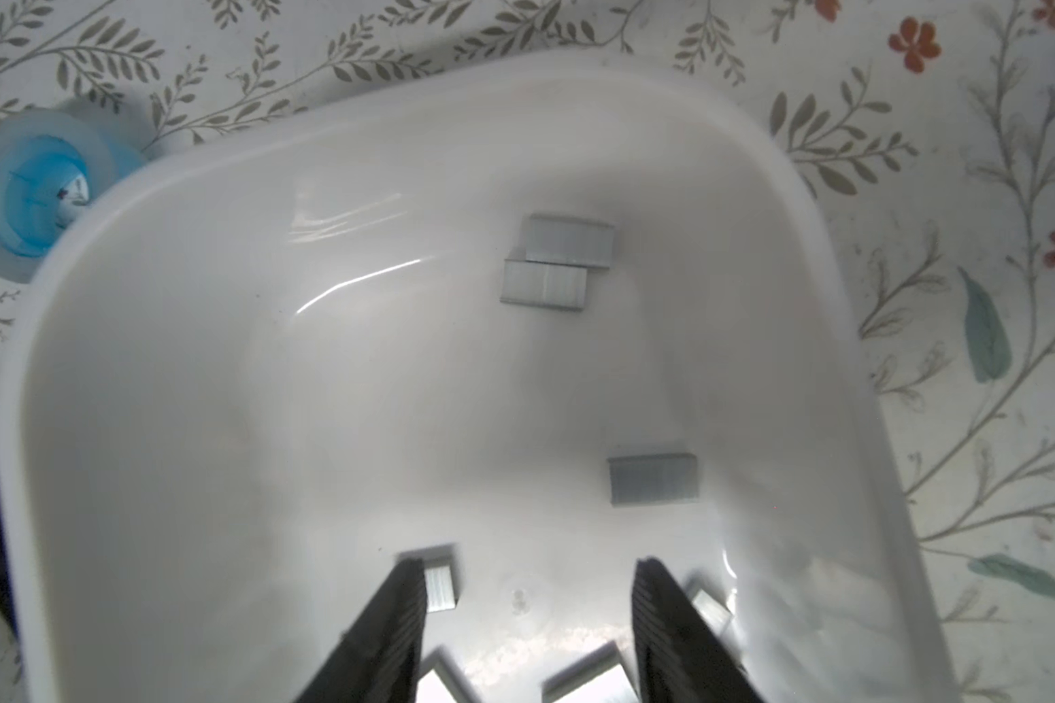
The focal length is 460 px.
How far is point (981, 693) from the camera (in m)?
0.139
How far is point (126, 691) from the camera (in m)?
0.097
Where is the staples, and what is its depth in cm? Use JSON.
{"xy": [565, 241], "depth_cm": 14.5}
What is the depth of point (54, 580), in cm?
8.9
